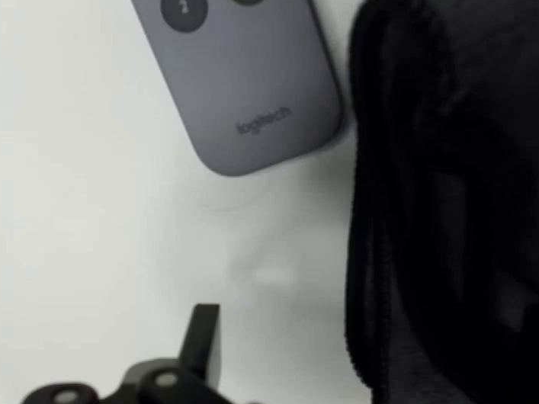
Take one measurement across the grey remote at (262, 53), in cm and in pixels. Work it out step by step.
True size ≈ 4.8 cm
Edges: (168, 86), (324, 33)
Size in pixels = √((324 - 168)² + (86 - 33)²) = 165 px
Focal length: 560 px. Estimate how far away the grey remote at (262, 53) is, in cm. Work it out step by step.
Distance from the camera = focal length × true size / size in pixels = 560 × 4.8 / 165 = 16.3 cm
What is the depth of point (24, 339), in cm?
21.4
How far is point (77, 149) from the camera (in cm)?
18.3
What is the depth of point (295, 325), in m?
0.20
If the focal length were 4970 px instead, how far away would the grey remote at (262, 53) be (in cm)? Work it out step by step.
Distance from the camera = focal length × true size / size in pixels = 4970 × 4.8 / 165 = 144.6 cm
